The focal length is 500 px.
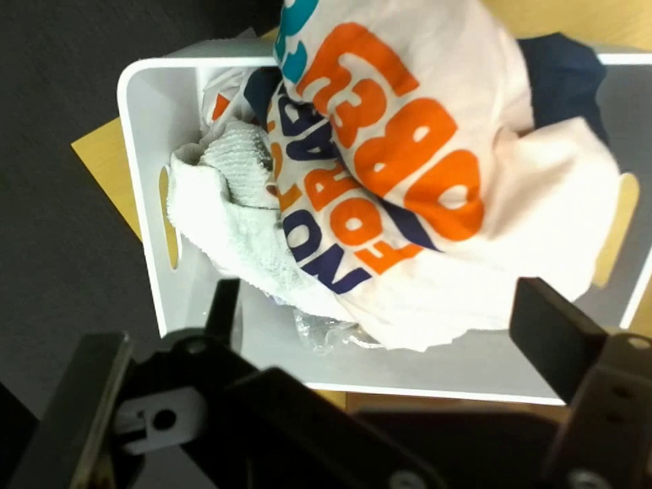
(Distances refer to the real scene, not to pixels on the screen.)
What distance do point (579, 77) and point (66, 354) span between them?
6.196 ft

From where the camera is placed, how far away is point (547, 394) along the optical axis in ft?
1.430

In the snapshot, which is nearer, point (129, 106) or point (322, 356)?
point (129, 106)

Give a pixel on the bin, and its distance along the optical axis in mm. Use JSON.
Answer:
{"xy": [399, 390], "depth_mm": 448}

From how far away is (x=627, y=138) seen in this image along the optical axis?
0.396 m

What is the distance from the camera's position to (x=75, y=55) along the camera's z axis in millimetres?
1227

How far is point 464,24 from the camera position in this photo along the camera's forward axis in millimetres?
216

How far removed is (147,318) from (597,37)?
1.527 meters

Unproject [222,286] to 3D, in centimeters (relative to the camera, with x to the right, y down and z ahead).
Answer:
(-3.1, 1.2, 14.7)

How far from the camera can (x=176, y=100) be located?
436 mm

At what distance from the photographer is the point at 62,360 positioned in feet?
5.799

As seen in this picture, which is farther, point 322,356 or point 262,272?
point 322,356

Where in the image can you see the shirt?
[399,170]

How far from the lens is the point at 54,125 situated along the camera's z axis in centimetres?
132.0

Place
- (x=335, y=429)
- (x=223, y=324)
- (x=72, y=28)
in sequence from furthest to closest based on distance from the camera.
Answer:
(x=72, y=28)
(x=223, y=324)
(x=335, y=429)

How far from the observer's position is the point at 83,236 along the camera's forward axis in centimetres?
149.6

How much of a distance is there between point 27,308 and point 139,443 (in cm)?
183.7

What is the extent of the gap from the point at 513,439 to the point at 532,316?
70 millimetres

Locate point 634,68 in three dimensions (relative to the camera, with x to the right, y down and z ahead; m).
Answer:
(0.225, -0.129, 0.381)
